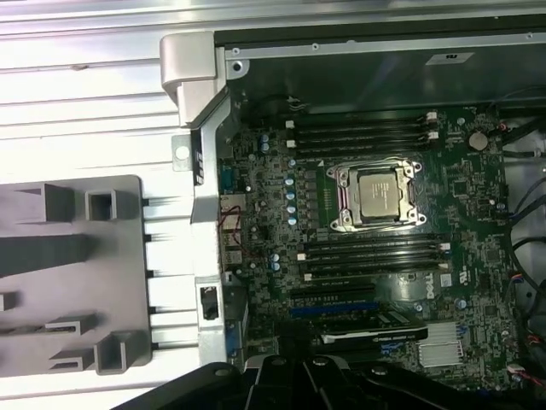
Quick one: depth of point <317, 313>?
34.8 cm
Report the depth value at point <216, 201>.
21.9 cm
Of point <212, 190> and point <156, 166>, which is a longer way from the camera?
Point <156, 166>
please estimate depth for point <352, 265>
35.5 cm
What's the z-distance of point <314, 130> from the camera?
35.8 cm
Give the 3D distance separating point <212, 190> and point <156, 166>.
18.3 cm
